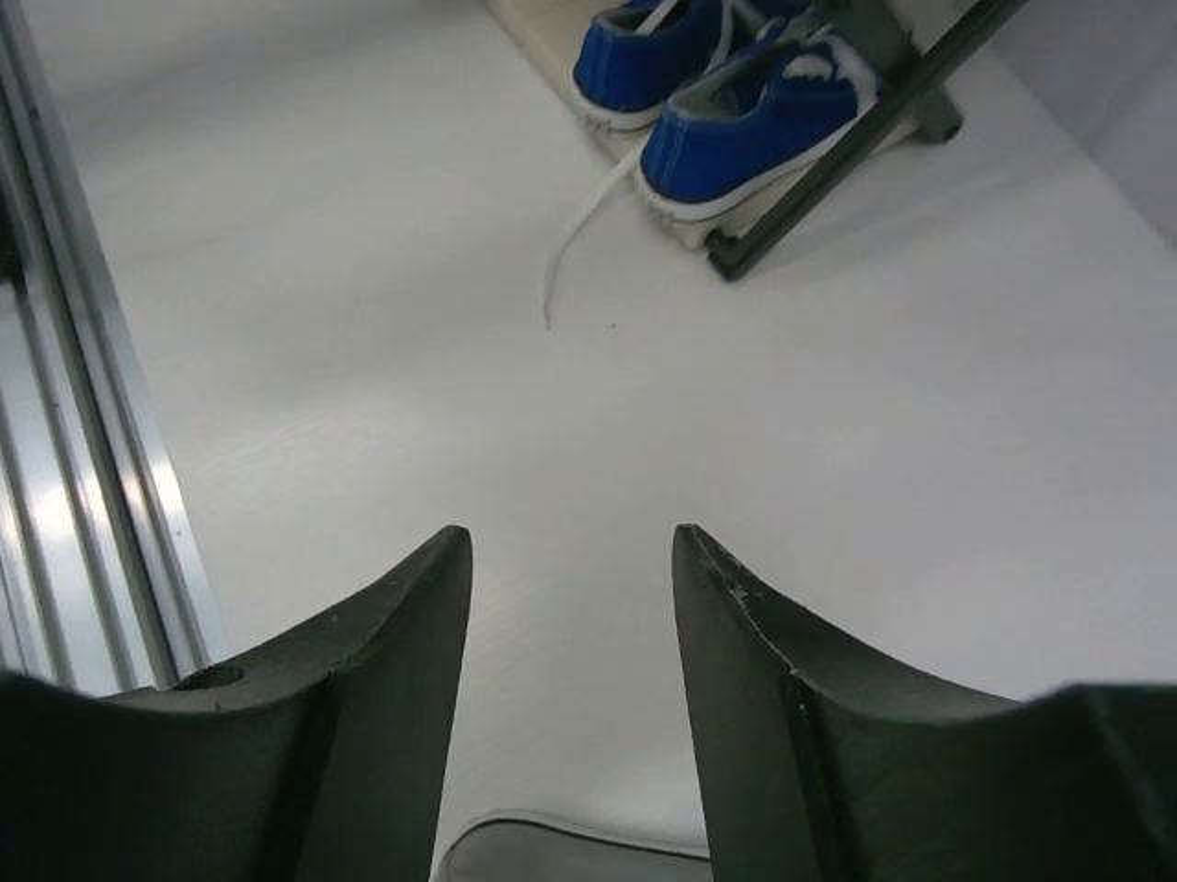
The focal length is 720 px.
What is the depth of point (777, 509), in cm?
44.6
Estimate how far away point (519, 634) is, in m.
0.413
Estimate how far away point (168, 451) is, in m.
0.443
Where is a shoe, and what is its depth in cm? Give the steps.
Position in the image: (769, 111)
Edges: (639, 189), (860, 57)
Span in the image = sqrt((860 - 639)^2 + (189 - 57)^2) = 257 px
Real span ≈ 17.2 cm
Distance from the camera = focal length * real span / span in the image = 720 * 17.2 / 257 = 48.2 cm
